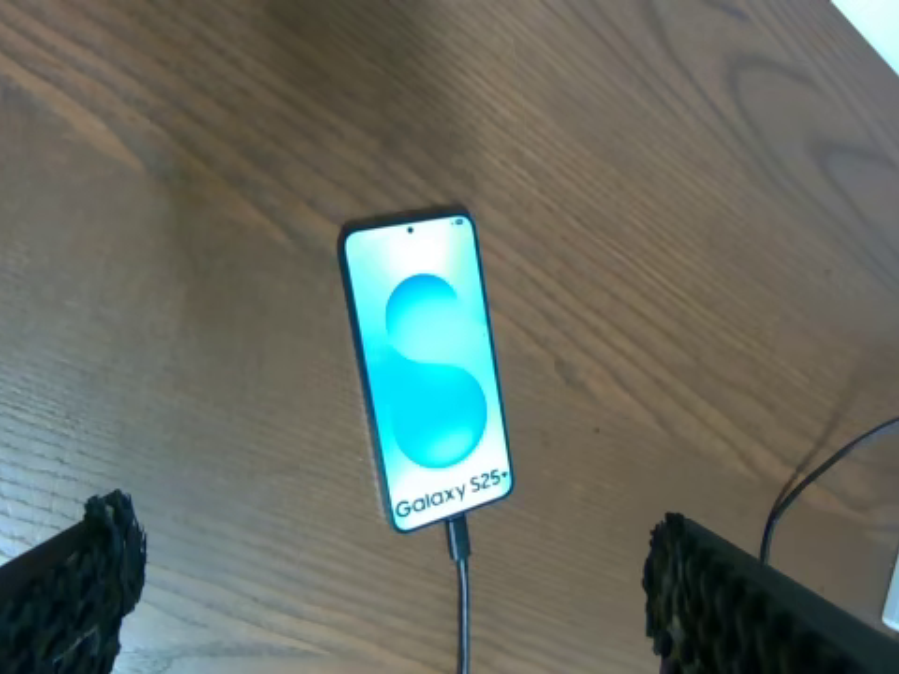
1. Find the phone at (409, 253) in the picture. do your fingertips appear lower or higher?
Lower.
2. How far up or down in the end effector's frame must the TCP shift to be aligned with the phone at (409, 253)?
2.4 centimeters down.
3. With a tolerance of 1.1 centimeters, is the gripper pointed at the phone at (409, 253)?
No.
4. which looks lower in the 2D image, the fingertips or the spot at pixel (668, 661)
The spot at pixel (668, 661).
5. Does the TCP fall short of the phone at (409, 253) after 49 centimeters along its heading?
No.
